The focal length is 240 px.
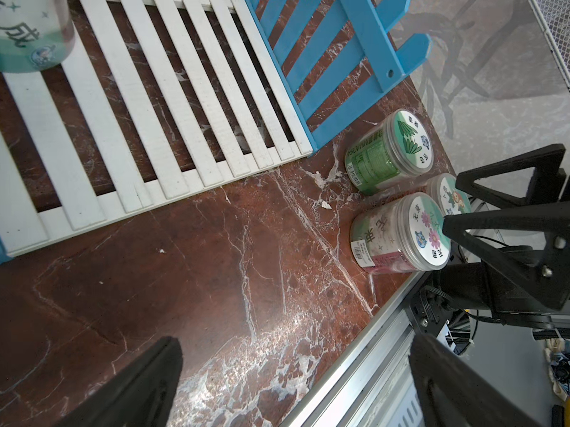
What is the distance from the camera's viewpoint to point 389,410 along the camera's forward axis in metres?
0.279

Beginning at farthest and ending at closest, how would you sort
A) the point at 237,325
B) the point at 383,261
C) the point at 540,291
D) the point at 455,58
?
the point at 455,58 → the point at 383,261 → the point at 237,325 → the point at 540,291

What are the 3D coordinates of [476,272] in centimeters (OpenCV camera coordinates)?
(26.8, 7.7, 32.3)

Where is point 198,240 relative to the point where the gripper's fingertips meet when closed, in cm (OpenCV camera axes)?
(-8.4, -2.6, 13.1)

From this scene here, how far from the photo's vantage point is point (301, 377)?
0.241 m

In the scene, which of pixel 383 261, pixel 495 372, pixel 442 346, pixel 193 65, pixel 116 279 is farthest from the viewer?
pixel 495 372

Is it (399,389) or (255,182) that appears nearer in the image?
(255,182)

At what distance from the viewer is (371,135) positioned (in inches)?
12.33

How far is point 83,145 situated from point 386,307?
363mm

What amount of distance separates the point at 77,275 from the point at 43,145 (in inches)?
3.51

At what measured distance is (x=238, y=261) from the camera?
0.785ft

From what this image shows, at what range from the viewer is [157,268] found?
0.674 feet

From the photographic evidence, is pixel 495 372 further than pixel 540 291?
Yes

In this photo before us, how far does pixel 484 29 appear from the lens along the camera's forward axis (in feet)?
1.529

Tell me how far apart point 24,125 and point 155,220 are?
0.106m

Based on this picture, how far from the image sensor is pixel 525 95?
452 mm

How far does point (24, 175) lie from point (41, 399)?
139mm

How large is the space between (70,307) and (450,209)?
39.2 centimetres

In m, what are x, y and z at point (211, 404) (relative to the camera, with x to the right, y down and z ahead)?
(-0.060, 0.146, 0.199)

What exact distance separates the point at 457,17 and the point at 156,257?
2.295 feet

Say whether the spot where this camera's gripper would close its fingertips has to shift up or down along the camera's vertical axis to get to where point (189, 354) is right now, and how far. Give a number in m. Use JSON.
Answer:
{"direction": "down", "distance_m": 0.059}

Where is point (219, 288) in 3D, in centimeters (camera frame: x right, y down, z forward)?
(-6.0, 6.5, 22.5)

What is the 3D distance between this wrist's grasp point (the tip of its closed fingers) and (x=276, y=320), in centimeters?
15.7

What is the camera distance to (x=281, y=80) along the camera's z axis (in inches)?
11.87

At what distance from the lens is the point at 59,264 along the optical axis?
0.177 metres

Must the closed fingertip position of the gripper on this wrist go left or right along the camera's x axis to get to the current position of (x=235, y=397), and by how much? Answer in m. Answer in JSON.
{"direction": "left", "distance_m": 0.047}

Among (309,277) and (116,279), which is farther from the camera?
(309,277)
